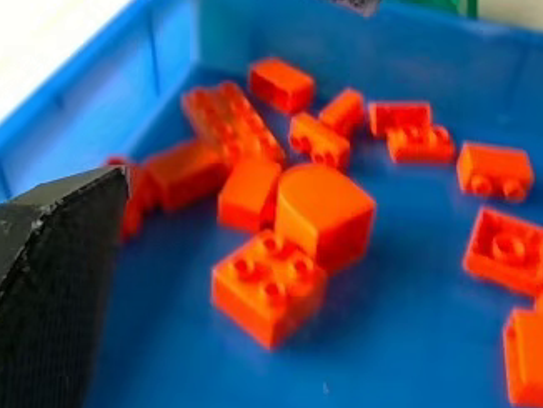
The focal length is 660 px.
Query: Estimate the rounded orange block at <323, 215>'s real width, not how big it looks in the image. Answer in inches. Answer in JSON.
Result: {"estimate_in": 1.7}
